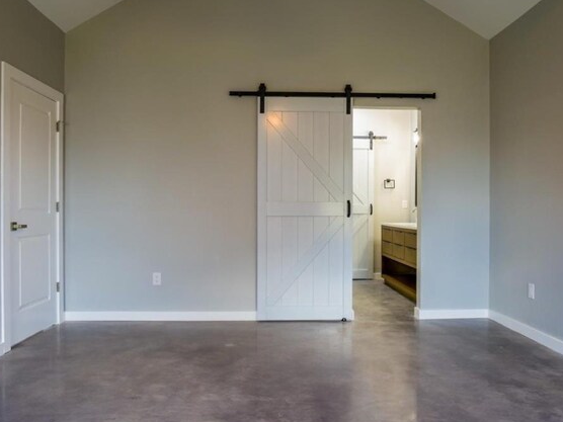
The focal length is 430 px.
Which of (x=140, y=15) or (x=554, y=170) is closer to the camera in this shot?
(x=554, y=170)

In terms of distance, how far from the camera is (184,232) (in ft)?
13.5

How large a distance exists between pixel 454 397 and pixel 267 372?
114 centimetres

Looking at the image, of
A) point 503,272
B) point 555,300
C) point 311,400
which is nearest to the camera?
point 311,400

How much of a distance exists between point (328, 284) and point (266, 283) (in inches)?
23.3

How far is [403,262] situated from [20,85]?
14.3ft

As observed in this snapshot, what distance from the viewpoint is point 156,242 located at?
4126mm

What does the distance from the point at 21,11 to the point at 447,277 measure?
14.1ft

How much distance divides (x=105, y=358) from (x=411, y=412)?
211cm

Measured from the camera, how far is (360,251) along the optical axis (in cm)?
659

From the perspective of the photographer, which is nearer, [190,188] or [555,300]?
[555,300]

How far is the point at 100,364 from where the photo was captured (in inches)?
117

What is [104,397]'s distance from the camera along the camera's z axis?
2440mm

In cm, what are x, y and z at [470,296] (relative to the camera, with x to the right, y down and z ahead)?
(185, 83, 417)

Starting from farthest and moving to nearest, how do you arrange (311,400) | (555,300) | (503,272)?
(503,272)
(555,300)
(311,400)

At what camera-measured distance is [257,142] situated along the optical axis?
13.4ft

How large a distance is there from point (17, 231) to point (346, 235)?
277 cm

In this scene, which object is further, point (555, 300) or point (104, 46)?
point (104, 46)

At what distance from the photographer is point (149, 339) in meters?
3.55

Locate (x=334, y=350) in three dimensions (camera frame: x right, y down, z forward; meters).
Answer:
(0.40, 1.06, 3.25)

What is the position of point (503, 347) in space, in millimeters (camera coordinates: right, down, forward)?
(1728, 1063, 3292)

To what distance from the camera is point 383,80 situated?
164 inches

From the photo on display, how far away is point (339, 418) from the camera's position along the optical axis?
2172mm
